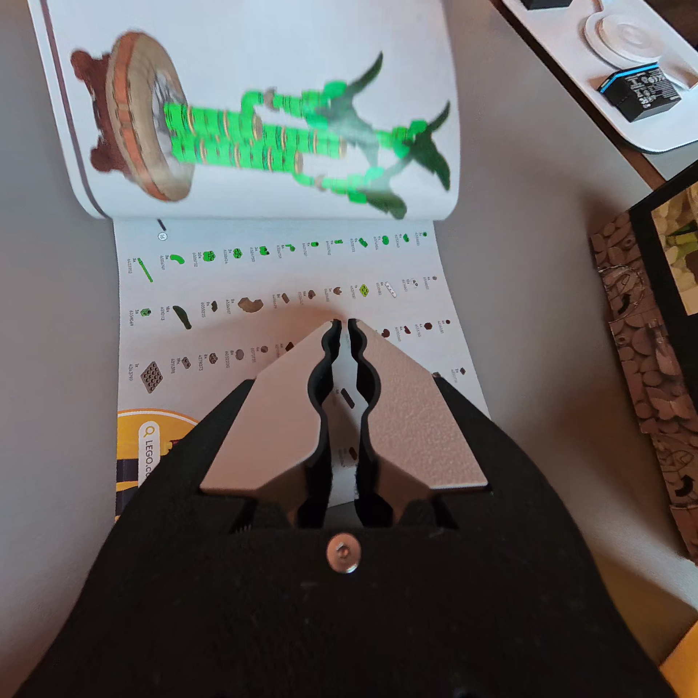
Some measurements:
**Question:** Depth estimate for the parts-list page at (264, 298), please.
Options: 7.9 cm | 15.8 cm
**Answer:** 15.8 cm

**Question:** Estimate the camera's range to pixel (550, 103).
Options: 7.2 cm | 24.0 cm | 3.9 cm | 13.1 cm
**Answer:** 24.0 cm

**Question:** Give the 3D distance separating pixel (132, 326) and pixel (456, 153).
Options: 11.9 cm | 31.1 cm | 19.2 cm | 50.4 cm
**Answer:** 19.2 cm

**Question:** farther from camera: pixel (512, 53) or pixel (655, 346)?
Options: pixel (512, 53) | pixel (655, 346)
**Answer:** pixel (512, 53)

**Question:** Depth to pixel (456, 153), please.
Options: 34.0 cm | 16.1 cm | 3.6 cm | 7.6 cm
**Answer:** 16.1 cm

